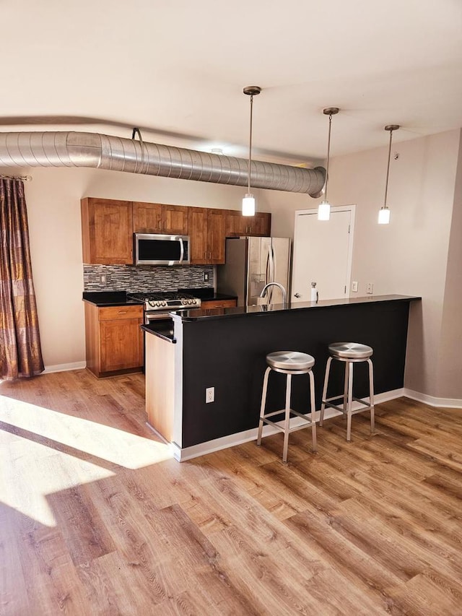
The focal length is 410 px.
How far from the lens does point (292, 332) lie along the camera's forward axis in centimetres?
351

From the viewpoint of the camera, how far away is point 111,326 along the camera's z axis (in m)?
4.74

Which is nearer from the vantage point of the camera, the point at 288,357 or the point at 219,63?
the point at 219,63

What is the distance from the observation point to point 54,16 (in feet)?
6.57

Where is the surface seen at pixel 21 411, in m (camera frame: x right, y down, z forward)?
(-1.95, 0.97, 3.80)

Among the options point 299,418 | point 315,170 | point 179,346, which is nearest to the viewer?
point 179,346

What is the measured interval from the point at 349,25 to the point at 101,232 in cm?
349

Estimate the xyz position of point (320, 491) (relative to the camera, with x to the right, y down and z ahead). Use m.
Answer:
(0.58, 1.19, 2.65)

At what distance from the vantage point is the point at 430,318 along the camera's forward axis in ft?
13.6

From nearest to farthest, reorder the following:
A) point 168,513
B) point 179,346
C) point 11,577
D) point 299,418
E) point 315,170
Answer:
1. point 11,577
2. point 168,513
3. point 179,346
4. point 299,418
5. point 315,170

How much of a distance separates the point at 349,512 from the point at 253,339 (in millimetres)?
1383

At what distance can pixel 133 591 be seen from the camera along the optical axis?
72.8 inches

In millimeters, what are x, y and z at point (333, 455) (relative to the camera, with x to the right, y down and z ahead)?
(780, 1125, 3125)

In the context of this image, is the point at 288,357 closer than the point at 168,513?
No

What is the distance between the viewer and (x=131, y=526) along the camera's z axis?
90.0 inches

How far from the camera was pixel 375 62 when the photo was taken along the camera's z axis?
2.45 metres

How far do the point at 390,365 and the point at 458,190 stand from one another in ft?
5.97

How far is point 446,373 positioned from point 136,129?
3848 mm

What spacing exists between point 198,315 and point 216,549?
1.45 m

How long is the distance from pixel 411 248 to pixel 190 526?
336 cm

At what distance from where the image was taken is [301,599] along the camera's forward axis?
182 centimetres

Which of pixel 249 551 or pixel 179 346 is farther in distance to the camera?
pixel 179 346

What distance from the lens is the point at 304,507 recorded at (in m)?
2.48
